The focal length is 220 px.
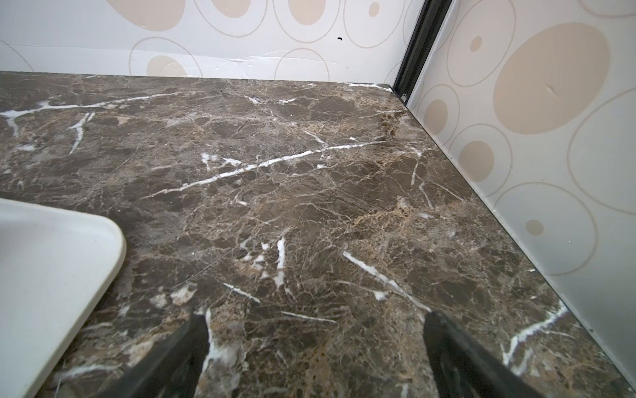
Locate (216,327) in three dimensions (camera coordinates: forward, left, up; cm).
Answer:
(14.7, 6.7, -8.1)

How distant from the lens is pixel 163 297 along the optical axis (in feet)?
0.50

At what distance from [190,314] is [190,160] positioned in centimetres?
14.7

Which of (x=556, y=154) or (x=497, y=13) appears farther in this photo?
(x=497, y=13)

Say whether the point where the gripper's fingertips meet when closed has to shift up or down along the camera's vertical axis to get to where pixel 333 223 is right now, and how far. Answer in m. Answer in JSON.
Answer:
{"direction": "up", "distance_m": 0.027}

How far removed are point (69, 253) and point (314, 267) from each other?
7.00 inches

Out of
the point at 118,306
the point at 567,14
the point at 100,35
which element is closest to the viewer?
the point at 118,306

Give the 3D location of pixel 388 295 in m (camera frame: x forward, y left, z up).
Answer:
(0.175, -0.055, -0.072)

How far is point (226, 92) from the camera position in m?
0.33

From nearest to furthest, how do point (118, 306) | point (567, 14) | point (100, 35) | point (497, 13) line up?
point (118, 306), point (567, 14), point (497, 13), point (100, 35)

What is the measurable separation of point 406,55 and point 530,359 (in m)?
0.44

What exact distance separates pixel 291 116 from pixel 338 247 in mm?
193

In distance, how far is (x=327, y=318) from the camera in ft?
0.52

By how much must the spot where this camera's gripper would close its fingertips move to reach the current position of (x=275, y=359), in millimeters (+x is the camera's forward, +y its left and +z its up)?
(46, 26, -46)

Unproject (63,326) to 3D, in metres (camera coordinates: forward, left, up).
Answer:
(0.134, 0.155, -0.073)

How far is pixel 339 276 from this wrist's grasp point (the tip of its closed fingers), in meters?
0.09

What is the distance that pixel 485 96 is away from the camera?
0.31m

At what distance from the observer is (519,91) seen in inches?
10.71

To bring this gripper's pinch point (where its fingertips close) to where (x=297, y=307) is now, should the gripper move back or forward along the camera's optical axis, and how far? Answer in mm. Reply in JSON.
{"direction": "forward", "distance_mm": 66}

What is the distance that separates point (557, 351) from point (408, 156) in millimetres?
207

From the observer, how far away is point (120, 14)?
0.30 metres

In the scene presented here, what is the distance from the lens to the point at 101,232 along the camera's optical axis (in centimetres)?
17.0

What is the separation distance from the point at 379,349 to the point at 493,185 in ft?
0.91

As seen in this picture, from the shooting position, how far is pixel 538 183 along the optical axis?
258mm

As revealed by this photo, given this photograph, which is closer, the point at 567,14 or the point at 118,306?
the point at 118,306

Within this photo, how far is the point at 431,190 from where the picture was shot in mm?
253
